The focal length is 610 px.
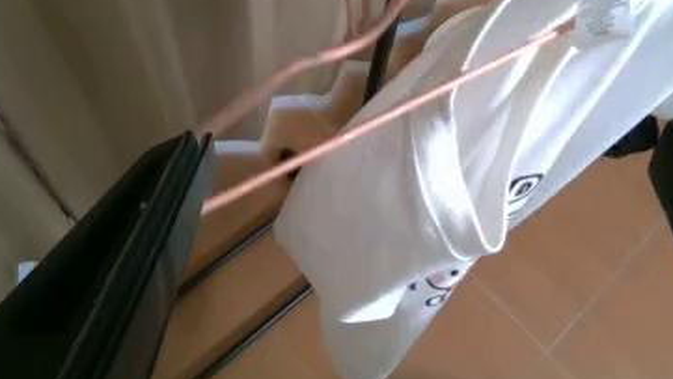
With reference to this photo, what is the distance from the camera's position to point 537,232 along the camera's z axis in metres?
1.424

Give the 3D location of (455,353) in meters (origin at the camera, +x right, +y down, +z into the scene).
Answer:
(0.250, 0.343, 1.254)

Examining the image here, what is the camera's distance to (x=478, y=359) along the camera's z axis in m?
1.256

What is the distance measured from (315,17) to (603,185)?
2.853 feet

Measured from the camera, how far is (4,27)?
0.705 metres

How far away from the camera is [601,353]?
130.8cm

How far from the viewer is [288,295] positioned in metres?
1.243

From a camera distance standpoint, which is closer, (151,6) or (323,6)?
(151,6)

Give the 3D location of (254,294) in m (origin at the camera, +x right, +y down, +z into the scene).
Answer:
(-0.164, 0.210, 1.240)

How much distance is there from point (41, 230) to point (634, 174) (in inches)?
54.06

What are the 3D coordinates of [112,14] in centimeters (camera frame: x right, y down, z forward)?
(-29.1, -23.0, 80.4)

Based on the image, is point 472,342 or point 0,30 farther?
point 472,342

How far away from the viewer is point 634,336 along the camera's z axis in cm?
133.5

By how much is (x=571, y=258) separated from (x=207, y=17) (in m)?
0.985

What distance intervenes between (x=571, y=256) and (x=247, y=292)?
2.495 ft

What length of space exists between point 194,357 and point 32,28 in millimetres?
676

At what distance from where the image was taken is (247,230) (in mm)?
1291

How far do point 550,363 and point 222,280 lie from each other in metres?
0.720

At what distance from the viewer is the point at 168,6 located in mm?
885

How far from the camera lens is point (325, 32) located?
123.2 centimetres

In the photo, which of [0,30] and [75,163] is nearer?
[0,30]
